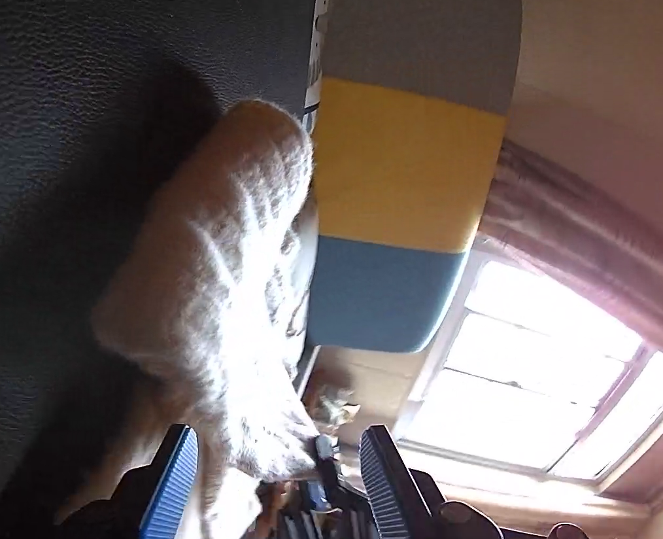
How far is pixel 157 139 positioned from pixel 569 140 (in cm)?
116.4

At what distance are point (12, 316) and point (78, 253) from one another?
30 mm

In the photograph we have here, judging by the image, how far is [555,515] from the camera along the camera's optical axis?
1534mm

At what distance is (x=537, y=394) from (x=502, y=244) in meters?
0.89

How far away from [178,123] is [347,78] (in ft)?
2.29

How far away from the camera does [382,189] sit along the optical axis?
2.888ft

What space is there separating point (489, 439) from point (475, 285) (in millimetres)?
891

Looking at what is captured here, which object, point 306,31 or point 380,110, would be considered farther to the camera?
point 380,110

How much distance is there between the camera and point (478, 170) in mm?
865

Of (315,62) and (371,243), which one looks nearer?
(315,62)

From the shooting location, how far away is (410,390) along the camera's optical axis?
5.186 feet

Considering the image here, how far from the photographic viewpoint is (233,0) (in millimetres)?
155

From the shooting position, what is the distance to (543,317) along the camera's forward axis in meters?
1.38

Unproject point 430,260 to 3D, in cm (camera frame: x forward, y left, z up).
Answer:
(98.9, -24.8, 2.7)

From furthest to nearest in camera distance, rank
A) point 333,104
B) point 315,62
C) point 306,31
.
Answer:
point 333,104
point 315,62
point 306,31

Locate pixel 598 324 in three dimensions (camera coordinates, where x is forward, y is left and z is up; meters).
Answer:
(1.349, -1.083, -0.175)

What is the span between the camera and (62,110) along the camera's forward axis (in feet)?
0.27

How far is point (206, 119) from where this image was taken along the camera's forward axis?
0.17 metres

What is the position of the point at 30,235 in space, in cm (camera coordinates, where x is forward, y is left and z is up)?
(8.1, 7.5, 1.1)

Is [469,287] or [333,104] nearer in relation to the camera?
[333,104]

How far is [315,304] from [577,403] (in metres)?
1.38

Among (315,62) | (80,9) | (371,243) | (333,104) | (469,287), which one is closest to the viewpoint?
(80,9)

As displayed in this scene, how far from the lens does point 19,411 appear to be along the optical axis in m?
0.08
